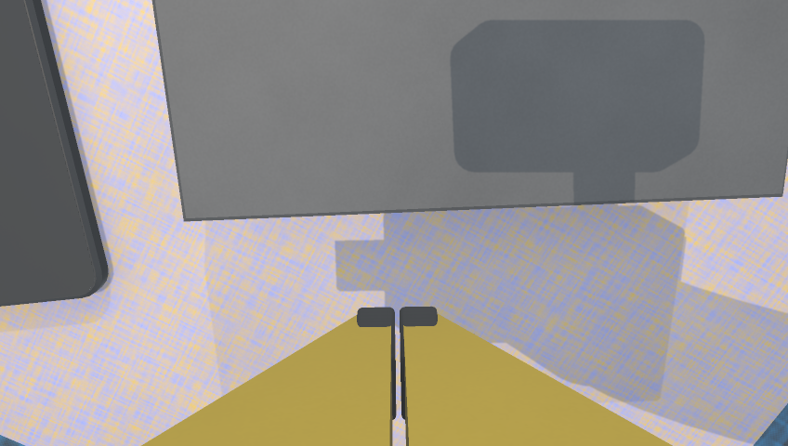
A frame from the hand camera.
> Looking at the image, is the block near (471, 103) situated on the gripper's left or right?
Right.
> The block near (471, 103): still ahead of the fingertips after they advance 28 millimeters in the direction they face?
Yep.
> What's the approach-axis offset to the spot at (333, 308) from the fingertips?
About 10.4 centimeters.
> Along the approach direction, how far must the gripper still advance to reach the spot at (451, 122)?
About 5.4 centimeters.
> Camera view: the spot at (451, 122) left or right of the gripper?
Right.
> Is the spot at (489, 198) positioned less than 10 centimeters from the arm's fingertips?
Yep.
